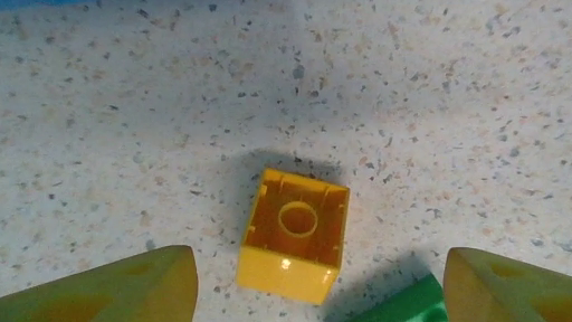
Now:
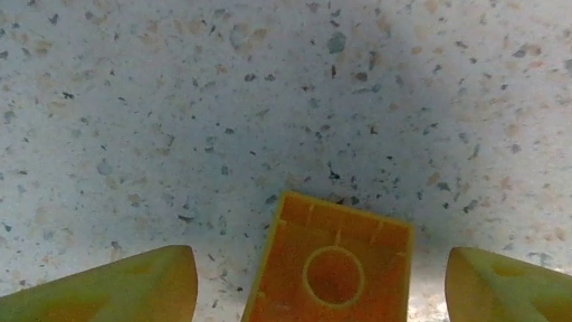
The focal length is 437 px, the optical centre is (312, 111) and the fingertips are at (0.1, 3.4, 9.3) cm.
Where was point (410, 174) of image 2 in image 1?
[348, 158]
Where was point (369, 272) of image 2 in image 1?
[320, 217]
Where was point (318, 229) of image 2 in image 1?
[288, 194]
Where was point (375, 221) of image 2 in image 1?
[325, 187]
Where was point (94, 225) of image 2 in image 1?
[129, 199]
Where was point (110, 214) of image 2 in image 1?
[140, 191]
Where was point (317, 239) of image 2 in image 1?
[287, 199]
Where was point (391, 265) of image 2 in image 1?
[335, 214]
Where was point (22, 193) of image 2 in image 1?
[77, 178]
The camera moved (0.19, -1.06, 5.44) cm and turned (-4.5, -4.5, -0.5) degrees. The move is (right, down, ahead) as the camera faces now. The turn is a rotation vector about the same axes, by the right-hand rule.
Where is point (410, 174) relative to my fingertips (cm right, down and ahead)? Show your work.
Match in image 1: (348, 158)
Lens distortion: small
Without the rotation = (348, 158) rotated by (4.5, 4.5, 0.5) degrees = (382, 124)
Parallax in y = 124 − 174 = -50 px
Pixels from centre = 124 − 111 = 13 px
Depth = (focal length × move down − pixels from centre × move ahead) ÷ parallax = (437 × (-1.06) − 13 × 5.44) ÷ (-50) = (-463.22 − 70.72) ÷ (-50) = -533.94 ÷ (-50) = 10.7 cm
Right of the camera = (x − centre x) × depth ÷ focal length = (410 − 312) × 10.7 ÷ 437 = 2.4 cm
Down from the camera = (y − centre y) × depth ÷ focal length = (174 − 111) × 10.7 ÷ 437 = 1.5 cm
Offset = (right, down, depth) − fingertips = (2.4, 1.5, 10.7) − (0.1, 3.4, 9.3) = (2.3, -1.9, 1.4) cm
Between the fingers? no
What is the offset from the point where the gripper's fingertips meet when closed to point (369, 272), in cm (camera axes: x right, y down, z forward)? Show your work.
Match in image 1: (320, 217)
Lens distortion: small
Without the rotation = (320, 217) rotated by (4.5, 4.5, 0.5) degrees = (353, 182)
Parallax in y = 182 − 272 = -90 px
Pixels from centre = 182 − 111 = 71 px
Depth = (focal length × move down − pixels from centre × move ahead) ÷ parallax = (437 × (-1.06) − 71 × 5.44) ÷ (-90) = (-463.22 − 386.24) ÷ (-90) = -849.46 ÷ (-90) = 9.4 cm
Right of the camera = (x − centre x) × depth ÷ focal length = (369 − 312) × 9.4 ÷ 437 = 1.2 cm
Down from the camera = (y − centre y) × depth ÷ focal length = (272 − 111) × 9.4 ÷ 437 = 3.5 cm
Offset = (right, down, depth) − fingertips = (1.2, 3.5, 9.4) − (0.1, 3.4, 9.3) = (1.1, 0.1, 0.1) cm
Between the fingers? yes
